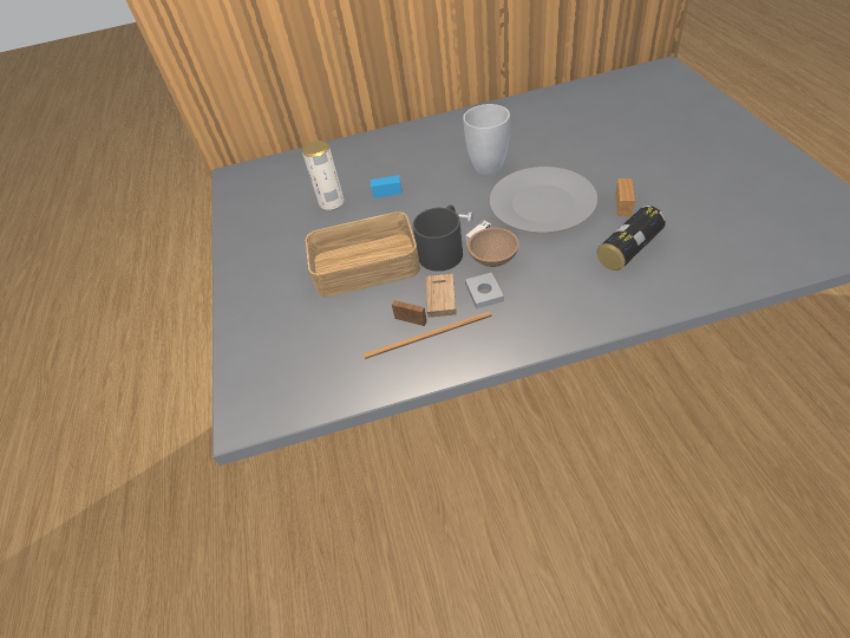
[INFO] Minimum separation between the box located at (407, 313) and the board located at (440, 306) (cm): 0.9
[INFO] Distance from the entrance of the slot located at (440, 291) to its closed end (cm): 0.5
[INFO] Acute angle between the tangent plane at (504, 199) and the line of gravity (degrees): 72
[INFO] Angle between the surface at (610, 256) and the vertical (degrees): 1
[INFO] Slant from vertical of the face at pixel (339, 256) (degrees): 90
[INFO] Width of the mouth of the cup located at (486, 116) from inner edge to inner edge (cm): 8.5
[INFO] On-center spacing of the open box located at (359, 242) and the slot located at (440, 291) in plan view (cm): 17.0
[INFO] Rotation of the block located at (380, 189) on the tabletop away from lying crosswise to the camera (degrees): 5
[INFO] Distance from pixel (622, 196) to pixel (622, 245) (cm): 14.8
